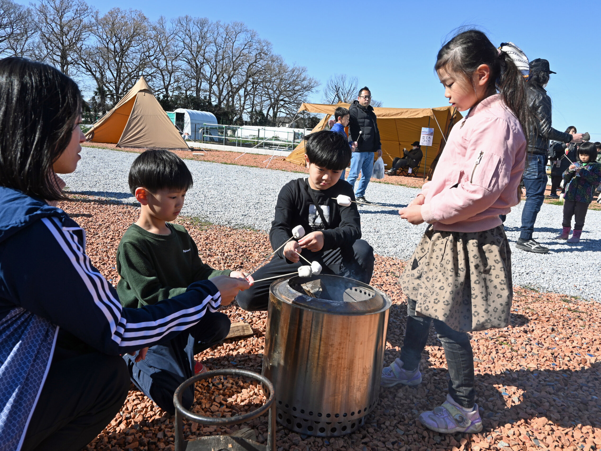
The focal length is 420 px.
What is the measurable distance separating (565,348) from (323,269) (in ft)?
5.70

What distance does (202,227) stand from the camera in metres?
5.51

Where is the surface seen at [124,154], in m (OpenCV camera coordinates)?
(-6.27, -2.54, 15.05)

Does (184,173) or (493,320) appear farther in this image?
(184,173)

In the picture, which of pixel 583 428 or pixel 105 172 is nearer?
pixel 583 428

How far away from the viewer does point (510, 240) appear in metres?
6.41

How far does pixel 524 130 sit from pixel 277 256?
1.70 metres

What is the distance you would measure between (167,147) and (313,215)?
665 inches

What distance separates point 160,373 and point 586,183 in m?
6.65

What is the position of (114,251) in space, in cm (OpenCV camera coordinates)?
(-186, 26, 422)

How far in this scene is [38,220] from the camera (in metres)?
1.15

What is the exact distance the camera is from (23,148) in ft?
3.98

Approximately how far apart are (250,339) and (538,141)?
455 cm

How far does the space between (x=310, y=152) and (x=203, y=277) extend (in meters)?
1.00

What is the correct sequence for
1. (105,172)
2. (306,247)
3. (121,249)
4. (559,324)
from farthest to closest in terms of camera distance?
(105,172)
(559,324)
(306,247)
(121,249)

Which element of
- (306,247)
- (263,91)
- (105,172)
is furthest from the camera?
(263,91)

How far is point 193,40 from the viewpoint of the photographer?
4455 centimetres

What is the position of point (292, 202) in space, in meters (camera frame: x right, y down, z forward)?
(-0.05, -0.15, 2.80)

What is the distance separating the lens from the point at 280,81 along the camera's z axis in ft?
150

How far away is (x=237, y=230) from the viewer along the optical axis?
552cm

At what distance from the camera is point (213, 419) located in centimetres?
110

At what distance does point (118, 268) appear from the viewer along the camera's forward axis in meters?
2.08

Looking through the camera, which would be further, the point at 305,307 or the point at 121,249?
the point at 121,249
